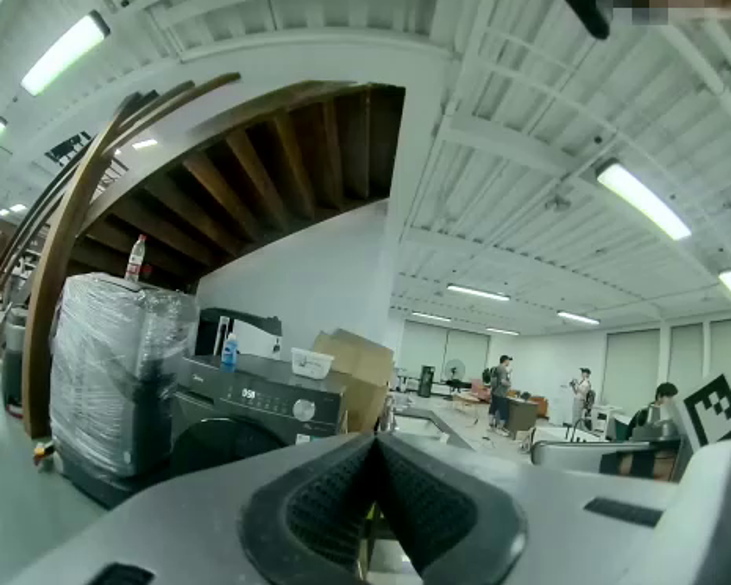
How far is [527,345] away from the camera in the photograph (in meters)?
4.80

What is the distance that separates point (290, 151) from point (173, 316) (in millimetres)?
1163

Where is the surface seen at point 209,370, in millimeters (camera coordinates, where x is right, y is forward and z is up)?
(-505, 661, -241)

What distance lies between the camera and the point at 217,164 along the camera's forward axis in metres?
1.28

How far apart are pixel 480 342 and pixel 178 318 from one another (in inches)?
236.23

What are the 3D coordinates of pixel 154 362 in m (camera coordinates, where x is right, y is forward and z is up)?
(-0.921, 0.807, -0.280)

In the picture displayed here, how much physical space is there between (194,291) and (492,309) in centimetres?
504.1

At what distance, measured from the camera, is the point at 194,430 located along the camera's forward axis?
56.5cm

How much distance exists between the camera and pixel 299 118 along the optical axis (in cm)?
124.1

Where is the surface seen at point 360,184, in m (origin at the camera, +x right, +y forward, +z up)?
(-0.042, 2.012, 0.945)

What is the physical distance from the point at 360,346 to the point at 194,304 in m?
1.04

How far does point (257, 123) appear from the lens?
1.04 metres

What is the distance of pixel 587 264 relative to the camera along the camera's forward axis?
2516mm

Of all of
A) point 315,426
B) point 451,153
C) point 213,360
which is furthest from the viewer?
point 451,153

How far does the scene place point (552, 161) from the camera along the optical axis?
1.27 m

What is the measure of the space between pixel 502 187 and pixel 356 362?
1.97m

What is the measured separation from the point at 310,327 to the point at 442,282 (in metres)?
3.02

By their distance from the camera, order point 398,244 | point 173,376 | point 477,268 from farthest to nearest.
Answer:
point 477,268 > point 398,244 > point 173,376

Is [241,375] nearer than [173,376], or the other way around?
[241,375]

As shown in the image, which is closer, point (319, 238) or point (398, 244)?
point (319, 238)

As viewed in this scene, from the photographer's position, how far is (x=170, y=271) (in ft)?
5.83

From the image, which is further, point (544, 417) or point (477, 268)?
point (544, 417)

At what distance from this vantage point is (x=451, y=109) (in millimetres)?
1131
